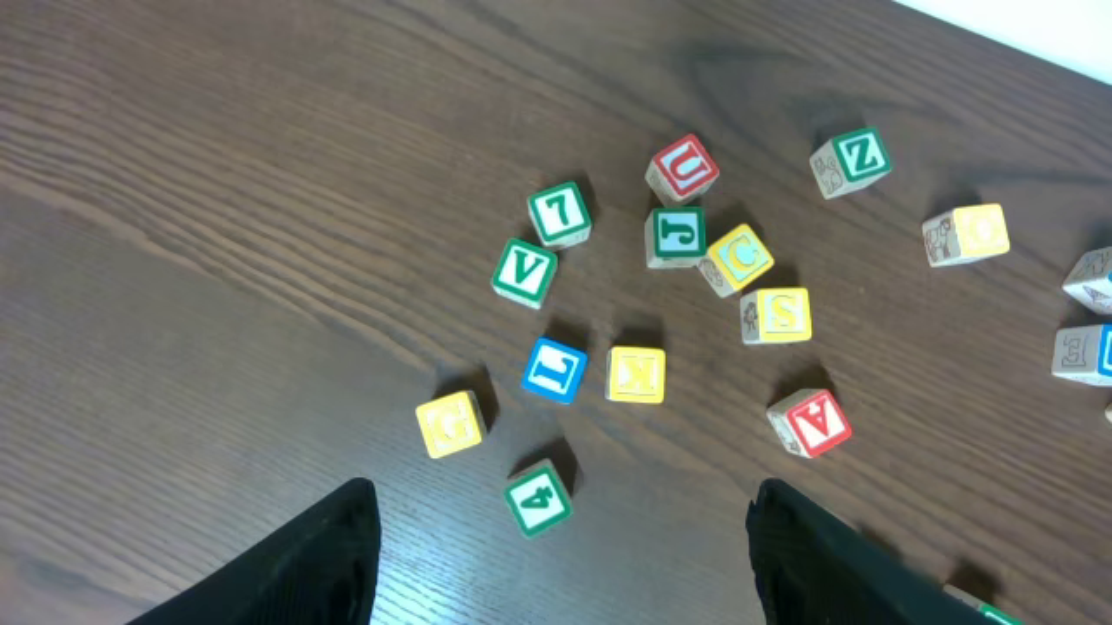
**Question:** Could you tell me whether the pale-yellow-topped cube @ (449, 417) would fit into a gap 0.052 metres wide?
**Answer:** yes

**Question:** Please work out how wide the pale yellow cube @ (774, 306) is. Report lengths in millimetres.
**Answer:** It's about 37 millimetres across.

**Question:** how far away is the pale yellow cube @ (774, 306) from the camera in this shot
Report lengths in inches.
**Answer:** Its depth is about 12.7 inches.

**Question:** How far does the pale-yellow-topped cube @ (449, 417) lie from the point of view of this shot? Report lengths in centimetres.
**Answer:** Roughly 31.2 centimetres from the viewpoint.

